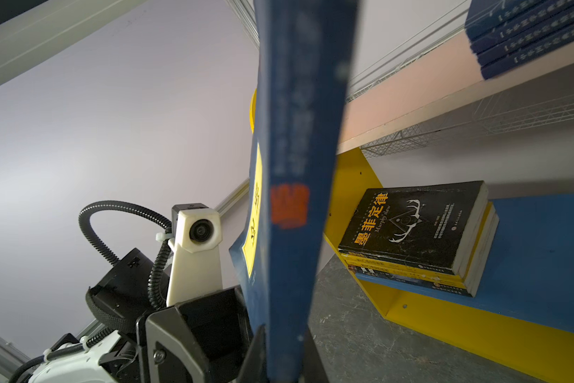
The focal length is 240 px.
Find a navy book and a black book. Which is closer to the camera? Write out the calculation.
Navy book: at (535, 32), depth ≈ 13.3 cm
Black book: at (413, 227), depth ≈ 38.0 cm
Compare the depths: 13.3 < 38.0
Answer: navy book
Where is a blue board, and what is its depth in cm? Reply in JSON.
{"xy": [547, 281], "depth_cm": 28.0}
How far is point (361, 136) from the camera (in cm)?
26.2
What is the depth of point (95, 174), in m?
0.626
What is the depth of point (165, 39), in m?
0.680
